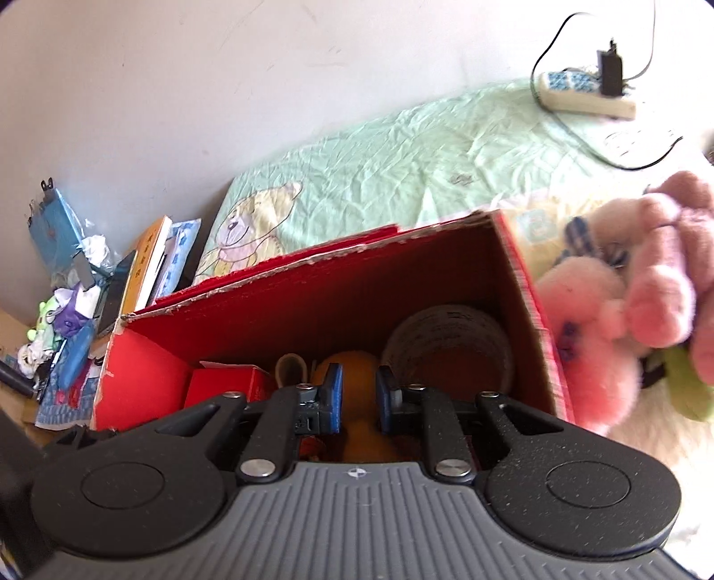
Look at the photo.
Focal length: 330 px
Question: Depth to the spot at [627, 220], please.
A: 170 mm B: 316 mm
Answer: A

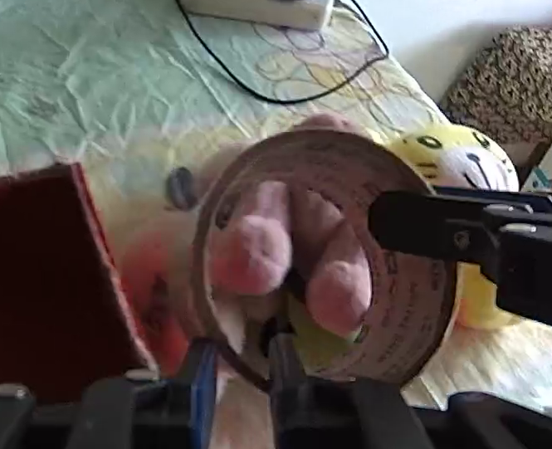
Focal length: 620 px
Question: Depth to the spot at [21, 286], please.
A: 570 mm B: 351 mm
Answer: B

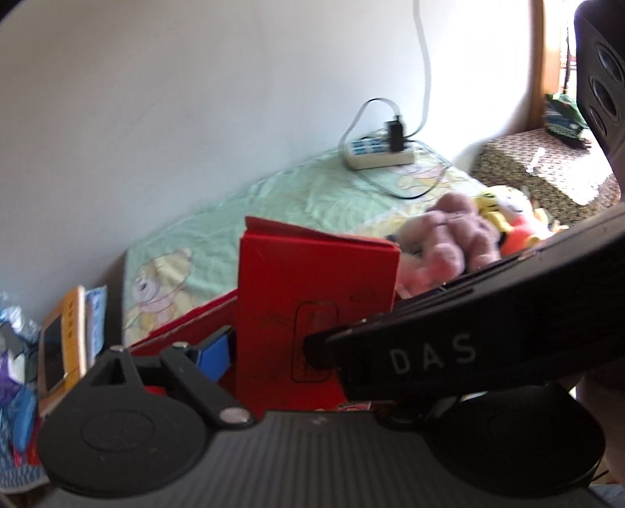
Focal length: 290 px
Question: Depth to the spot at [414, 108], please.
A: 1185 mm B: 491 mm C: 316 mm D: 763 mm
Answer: D

